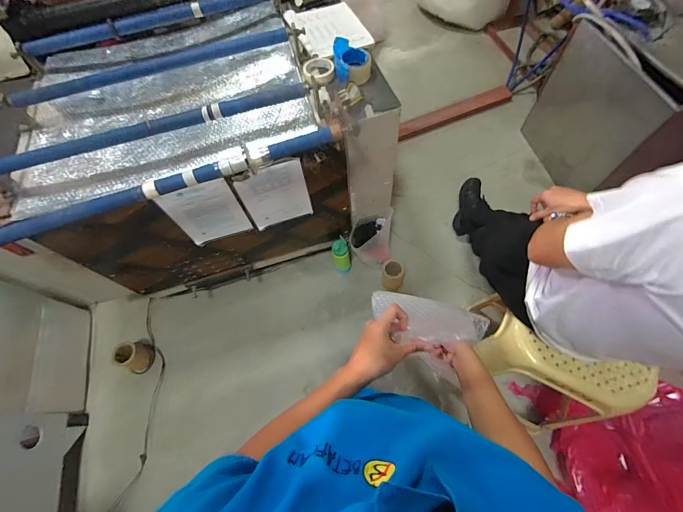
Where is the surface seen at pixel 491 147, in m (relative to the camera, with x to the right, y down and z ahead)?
(0.833, -0.604, 1.725)

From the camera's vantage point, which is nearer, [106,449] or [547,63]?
[106,449]

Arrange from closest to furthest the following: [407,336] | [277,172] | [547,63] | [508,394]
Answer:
[407,336], [277,172], [508,394], [547,63]

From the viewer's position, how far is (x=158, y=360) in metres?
1.396

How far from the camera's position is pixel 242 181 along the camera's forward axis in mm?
922

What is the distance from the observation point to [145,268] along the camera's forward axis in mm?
1222

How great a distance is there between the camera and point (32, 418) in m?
1.115

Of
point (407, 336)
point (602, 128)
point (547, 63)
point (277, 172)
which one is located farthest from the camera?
point (547, 63)

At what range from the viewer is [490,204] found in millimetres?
1469

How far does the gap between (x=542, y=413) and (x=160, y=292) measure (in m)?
1.758

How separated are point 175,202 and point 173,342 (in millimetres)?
808

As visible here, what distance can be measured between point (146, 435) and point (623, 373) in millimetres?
1637

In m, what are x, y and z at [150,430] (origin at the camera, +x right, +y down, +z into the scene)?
(-0.797, 0.727, 1.294)

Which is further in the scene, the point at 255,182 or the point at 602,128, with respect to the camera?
the point at 602,128

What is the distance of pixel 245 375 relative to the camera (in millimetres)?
1390

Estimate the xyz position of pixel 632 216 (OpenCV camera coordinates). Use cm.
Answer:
(35.3, -4.8, 37.6)

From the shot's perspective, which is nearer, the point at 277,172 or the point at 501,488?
the point at 501,488

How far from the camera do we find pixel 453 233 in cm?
158.8

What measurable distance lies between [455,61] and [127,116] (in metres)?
2.031

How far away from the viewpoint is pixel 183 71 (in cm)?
105.3

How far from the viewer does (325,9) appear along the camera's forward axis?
1118 millimetres

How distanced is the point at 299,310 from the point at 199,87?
961mm

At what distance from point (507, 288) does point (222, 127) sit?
91.5 centimetres
